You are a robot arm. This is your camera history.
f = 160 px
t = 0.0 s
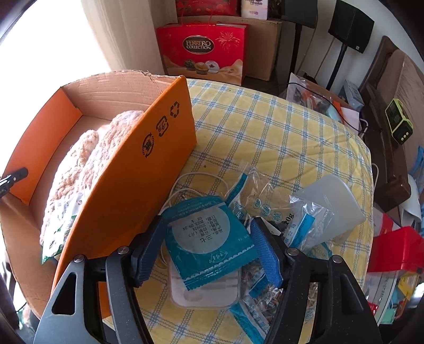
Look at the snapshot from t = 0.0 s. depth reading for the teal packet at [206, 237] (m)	0.12
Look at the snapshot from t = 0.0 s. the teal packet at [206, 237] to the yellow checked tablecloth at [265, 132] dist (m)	0.16
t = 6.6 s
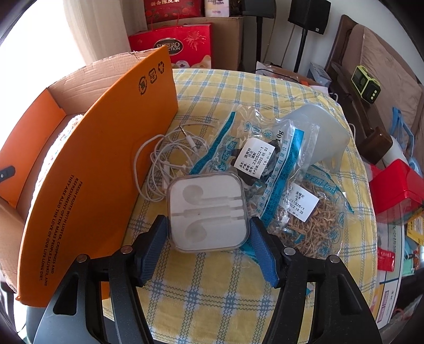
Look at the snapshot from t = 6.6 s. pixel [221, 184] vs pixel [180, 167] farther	pixel [180, 167]
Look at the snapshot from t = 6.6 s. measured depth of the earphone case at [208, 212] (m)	0.12
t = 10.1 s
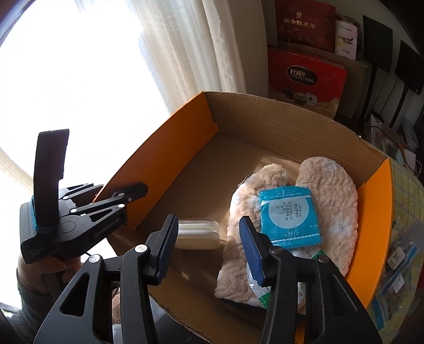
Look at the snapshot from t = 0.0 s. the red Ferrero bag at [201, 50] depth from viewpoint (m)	0.45
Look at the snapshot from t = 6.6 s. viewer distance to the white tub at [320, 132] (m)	0.12
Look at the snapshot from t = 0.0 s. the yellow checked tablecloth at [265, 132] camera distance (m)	0.21
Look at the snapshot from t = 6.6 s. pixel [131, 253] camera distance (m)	0.07
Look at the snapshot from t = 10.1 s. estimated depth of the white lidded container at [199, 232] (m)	0.15
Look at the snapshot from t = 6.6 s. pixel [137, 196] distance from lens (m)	0.14
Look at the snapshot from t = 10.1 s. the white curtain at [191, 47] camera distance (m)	0.29
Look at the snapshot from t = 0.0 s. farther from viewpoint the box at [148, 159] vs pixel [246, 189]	pixel [246, 189]
